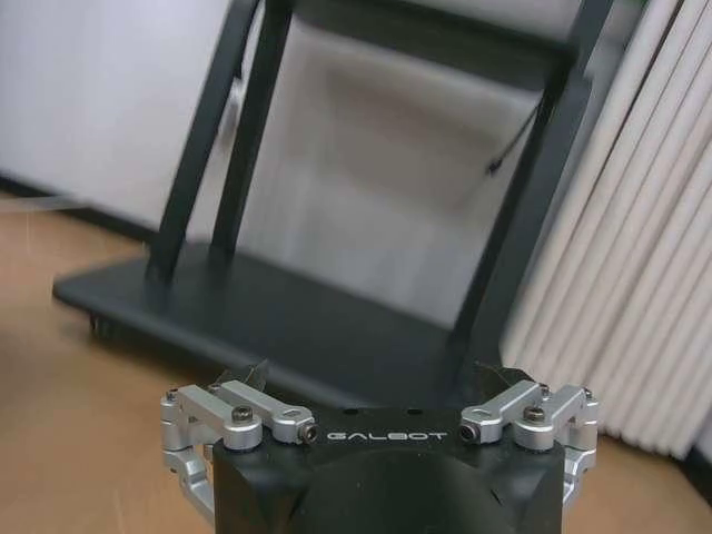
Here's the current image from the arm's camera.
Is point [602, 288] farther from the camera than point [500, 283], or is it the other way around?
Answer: point [602, 288]
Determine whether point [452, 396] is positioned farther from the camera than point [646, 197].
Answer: no
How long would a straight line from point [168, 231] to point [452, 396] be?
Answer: about 48.0cm
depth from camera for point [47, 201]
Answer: about 103.2cm
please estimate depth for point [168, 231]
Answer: about 65.8cm
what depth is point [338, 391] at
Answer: about 53.4cm
